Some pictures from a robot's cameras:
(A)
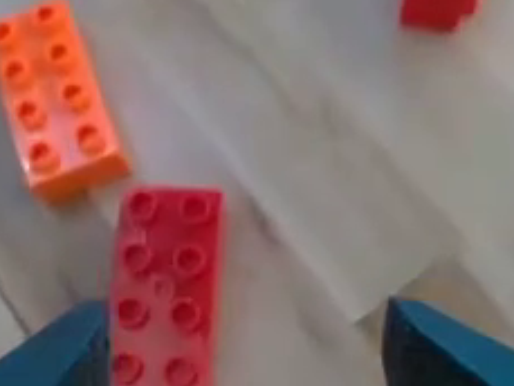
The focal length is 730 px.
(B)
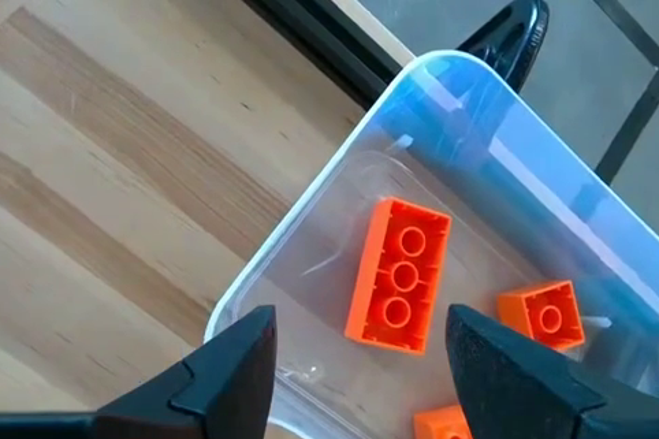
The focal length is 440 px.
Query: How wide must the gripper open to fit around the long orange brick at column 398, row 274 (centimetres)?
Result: 3.6
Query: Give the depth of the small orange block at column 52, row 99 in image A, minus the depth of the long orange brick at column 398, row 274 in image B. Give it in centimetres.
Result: 3.7
